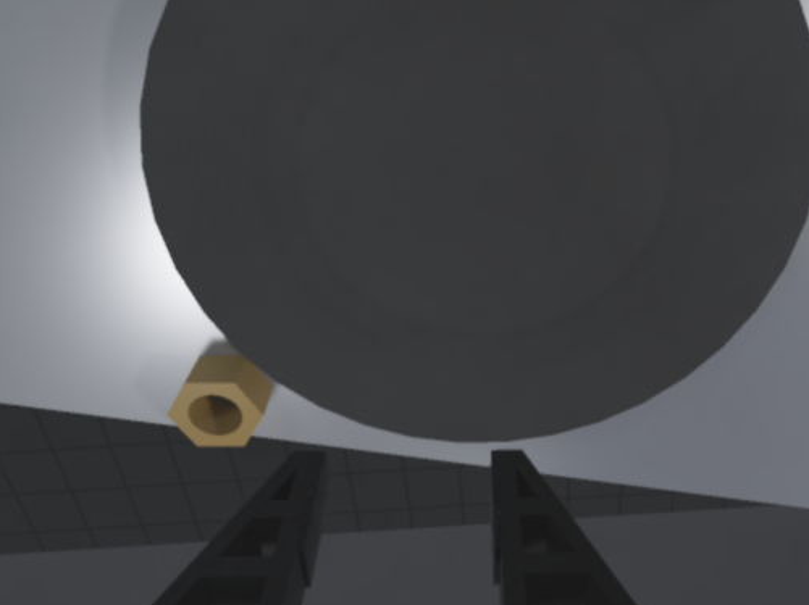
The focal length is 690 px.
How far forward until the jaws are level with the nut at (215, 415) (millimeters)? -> 122 millimeters.
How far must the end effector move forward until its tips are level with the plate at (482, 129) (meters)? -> 0.133 meters.
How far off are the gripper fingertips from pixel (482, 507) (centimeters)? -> 21.8 centimeters.
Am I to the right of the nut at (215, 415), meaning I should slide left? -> Yes.
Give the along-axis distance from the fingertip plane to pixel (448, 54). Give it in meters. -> 0.135 meters.
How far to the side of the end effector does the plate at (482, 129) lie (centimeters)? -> 1.5 centimeters right.
